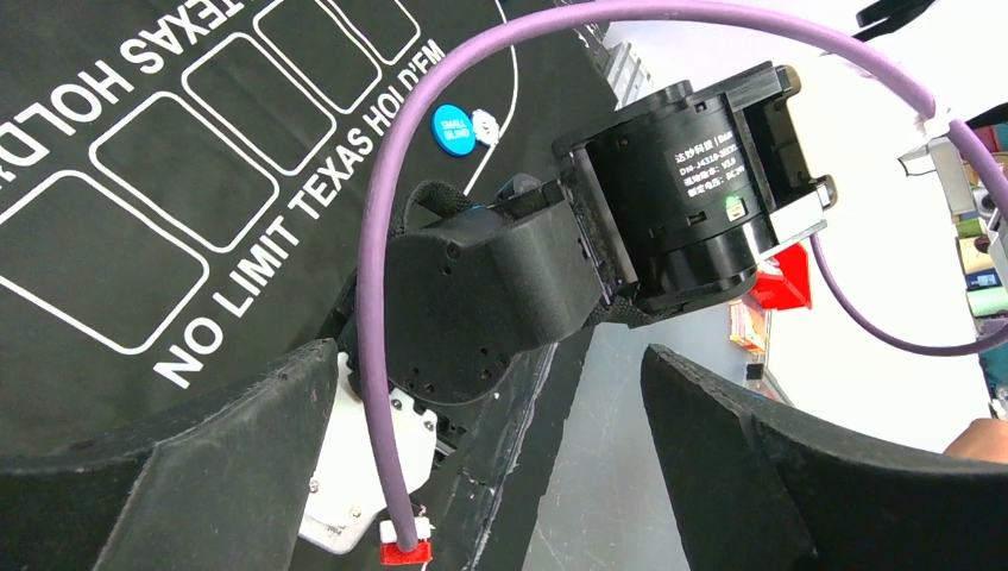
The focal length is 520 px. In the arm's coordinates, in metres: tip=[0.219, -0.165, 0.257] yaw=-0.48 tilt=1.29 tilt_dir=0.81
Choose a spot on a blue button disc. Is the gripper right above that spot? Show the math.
Blue button disc: at (449, 124)
Spot straight below the gripper: (486, 351)
Error right in the image: about 0.163 m (as if seen from straight overhead; perspective puts the point's pixel left of the landing spot)
Error up in the image: about 0.270 m
Image right, in the arm's axes = (cos(yaw), sin(yaw)) = (cos(-0.48), sin(-0.48)) = (0.887, -0.462)
Image up, in the arm's axes = (-sin(yaw), cos(yaw)) = (0.462, 0.887)
Move = error right * image right + error up * image up = 0.163 * (0.887, -0.462) + 0.270 * (0.462, 0.887) = (0.269, 0.164) m
New position = tip + move = (0.219, -0.165) + (0.269, 0.164) = (0.488, -0.001) m
Distance to move = sqrt(0.269^2 + 0.164^2) = 0.315 m
Lined up (within 0.02 m)? 0.315 >= 0.02, so no
